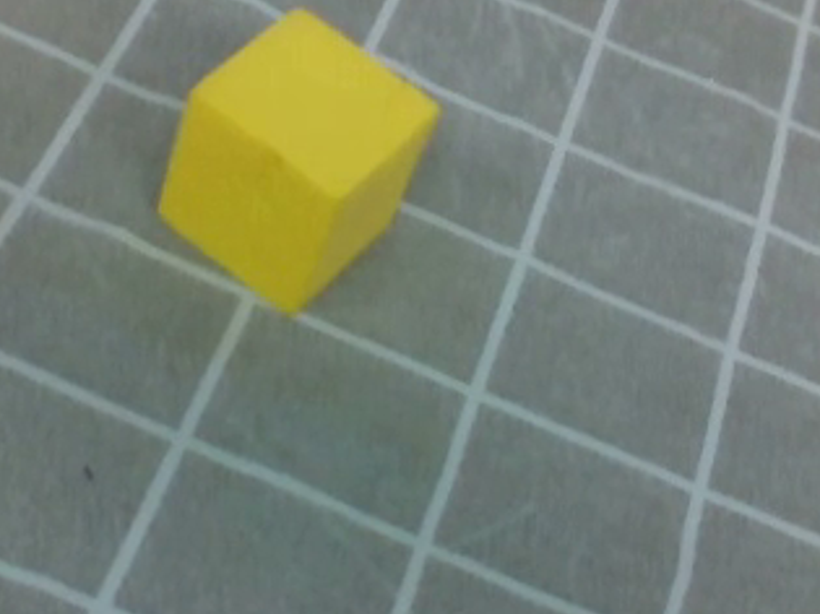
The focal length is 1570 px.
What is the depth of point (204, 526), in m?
0.281
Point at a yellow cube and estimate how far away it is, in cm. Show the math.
Position in the image: (300, 157)
Endpoints: (214, 260), (367, 52)
Span in pixels = √((367 − 214)² + (260 − 52)²) = 258 px
True span ≈ 4.9 cm
Depth = focal length × true span / span in pixels = 1570 × 4.9 / 258 = 29.8 cm
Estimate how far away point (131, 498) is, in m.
0.281
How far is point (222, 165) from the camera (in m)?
0.294
